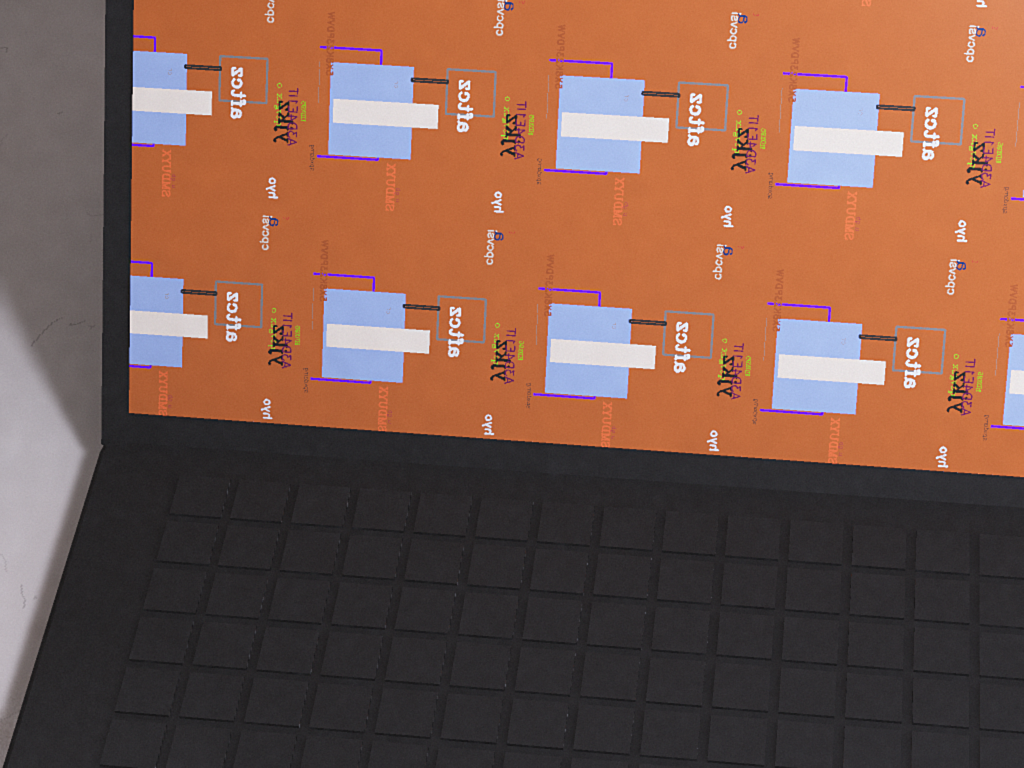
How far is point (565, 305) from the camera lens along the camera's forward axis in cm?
81.7

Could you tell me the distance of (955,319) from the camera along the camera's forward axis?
805 mm

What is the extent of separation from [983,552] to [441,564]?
0.535 ft

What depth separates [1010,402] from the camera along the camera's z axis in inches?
31.82

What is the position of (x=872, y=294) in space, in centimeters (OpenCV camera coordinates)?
(10.9, -2.7, 80.6)

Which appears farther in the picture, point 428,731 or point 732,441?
point 732,441

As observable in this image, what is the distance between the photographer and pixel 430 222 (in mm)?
816

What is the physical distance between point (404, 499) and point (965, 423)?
17.3 cm

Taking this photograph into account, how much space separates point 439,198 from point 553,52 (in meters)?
0.057

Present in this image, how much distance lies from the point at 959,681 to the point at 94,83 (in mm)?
408

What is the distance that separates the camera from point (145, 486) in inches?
32.71

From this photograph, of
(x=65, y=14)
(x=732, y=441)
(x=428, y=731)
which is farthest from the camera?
(x=65, y=14)

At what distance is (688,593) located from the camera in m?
0.794

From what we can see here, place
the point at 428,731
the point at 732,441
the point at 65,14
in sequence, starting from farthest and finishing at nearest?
1. the point at 65,14
2. the point at 732,441
3. the point at 428,731

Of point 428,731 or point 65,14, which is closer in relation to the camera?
point 428,731

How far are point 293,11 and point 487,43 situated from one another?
0.060 meters

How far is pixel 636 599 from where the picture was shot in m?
0.794

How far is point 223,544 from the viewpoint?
81.2 centimetres

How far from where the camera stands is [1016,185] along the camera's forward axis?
0.794 metres

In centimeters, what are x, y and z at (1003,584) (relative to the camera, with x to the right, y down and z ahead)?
(14.6, 6.0, 79.3)

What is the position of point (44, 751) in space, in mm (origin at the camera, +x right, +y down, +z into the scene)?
(-133, 105, 761)

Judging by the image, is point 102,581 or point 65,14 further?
point 65,14

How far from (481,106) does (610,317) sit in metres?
0.075
